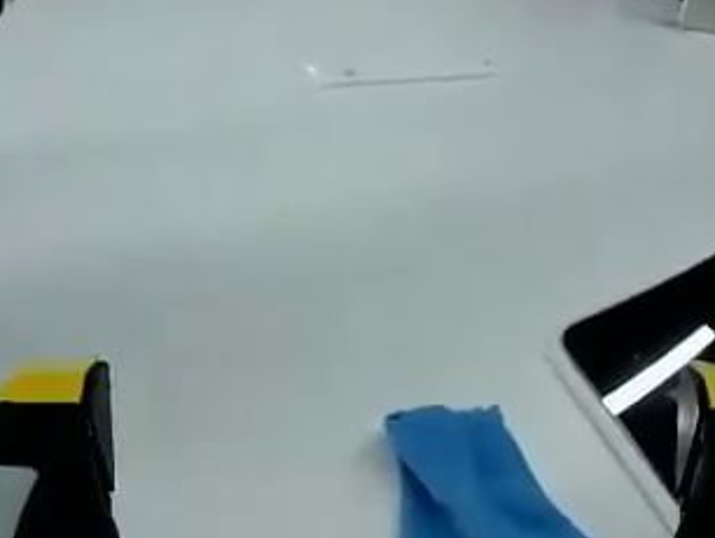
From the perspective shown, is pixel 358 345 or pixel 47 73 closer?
pixel 358 345

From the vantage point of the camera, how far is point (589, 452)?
254 millimetres

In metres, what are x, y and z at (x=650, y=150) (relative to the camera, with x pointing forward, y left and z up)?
(0.490, -0.339, 0.124)

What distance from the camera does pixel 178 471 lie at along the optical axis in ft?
0.785

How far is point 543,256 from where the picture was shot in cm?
35.8

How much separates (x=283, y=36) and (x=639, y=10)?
42.33 inches

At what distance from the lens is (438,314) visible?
1.046 feet

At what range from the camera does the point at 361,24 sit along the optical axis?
69.2cm

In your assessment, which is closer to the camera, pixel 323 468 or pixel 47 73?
pixel 323 468

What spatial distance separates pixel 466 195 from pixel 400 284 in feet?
0.388

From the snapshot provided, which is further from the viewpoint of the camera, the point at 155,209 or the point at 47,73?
the point at 47,73

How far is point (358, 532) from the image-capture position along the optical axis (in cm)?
22.6

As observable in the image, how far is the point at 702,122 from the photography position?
57.7 cm

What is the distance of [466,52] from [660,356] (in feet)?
1.686

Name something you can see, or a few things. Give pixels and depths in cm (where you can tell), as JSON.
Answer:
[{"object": "white tabletop", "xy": [253, 181], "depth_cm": 40.3}, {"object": "blue cloth", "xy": [477, 511], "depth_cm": 21.3}, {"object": "mirror", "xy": [685, 349]}]

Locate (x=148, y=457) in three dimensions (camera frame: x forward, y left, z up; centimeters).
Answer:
(24.2, 11.3, -10.7)

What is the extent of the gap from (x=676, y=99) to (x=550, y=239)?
49.0 centimetres

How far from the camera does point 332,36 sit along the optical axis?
65.1cm
